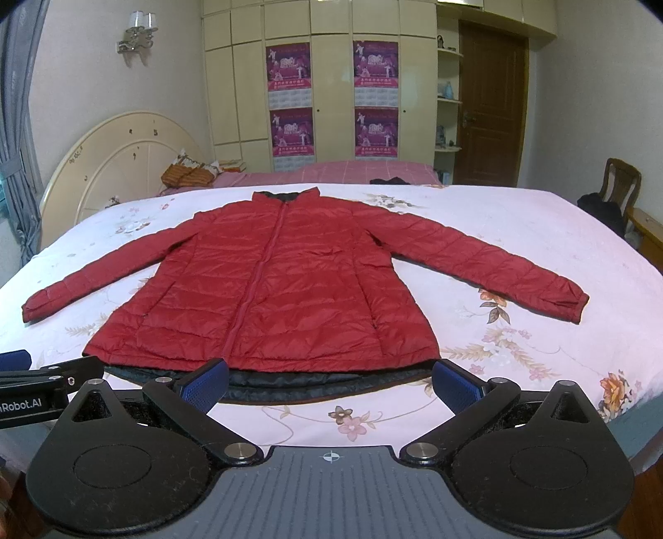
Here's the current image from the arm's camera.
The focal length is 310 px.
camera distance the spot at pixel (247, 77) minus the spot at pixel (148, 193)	1.7 feet
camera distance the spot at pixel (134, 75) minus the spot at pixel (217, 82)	-2.9 feet
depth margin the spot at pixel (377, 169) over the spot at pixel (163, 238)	4.7 feet
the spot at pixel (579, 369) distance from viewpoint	1.0 feet
